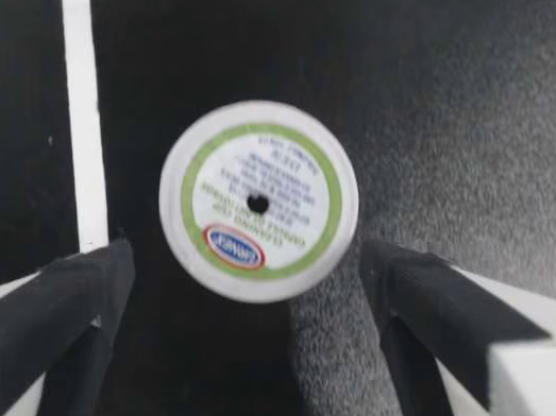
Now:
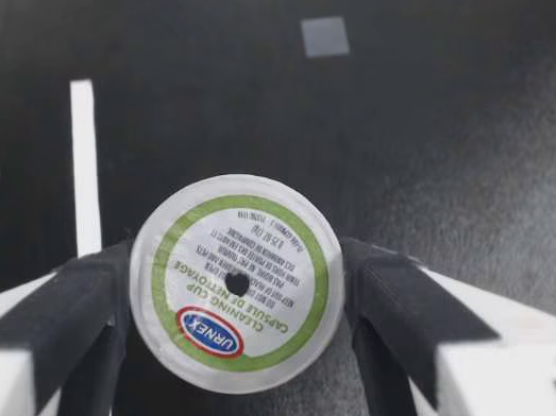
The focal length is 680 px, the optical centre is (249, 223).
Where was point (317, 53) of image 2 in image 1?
out of view
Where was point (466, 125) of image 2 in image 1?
out of view
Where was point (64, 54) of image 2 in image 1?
out of view
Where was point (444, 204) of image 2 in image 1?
[517, 46]
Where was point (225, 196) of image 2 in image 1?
moved
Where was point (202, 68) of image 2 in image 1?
out of view
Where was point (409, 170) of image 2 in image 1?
[475, 4]
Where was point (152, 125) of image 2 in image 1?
out of view
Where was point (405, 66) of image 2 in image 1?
out of view
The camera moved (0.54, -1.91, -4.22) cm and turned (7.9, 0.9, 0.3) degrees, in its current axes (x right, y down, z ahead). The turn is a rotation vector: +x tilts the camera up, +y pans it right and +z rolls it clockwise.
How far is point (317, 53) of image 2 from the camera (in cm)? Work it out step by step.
Same point in image 1: out of view, so can't triangulate
Depth by eye ≈ 28.2 cm
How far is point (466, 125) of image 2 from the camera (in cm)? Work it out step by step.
Same point in image 1: out of view, so can't triangulate
Depth by eye ≈ 27.3 cm
